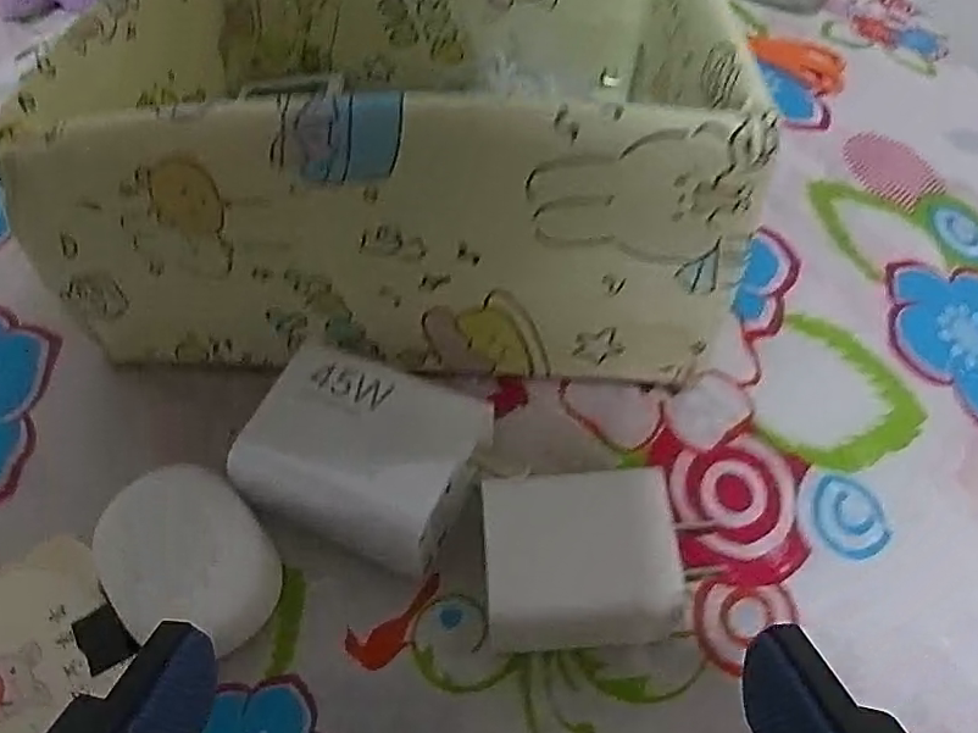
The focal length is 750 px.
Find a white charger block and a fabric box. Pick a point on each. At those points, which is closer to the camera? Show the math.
White charger block: at (582, 555), depth ≈ 16.9 cm
Fabric box: at (433, 132), depth ≈ 14.5 cm
Depths: 14.5 < 16.9
Closer: fabric box
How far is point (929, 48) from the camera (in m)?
0.367
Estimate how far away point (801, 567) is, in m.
0.191
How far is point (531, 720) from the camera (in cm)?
17.2
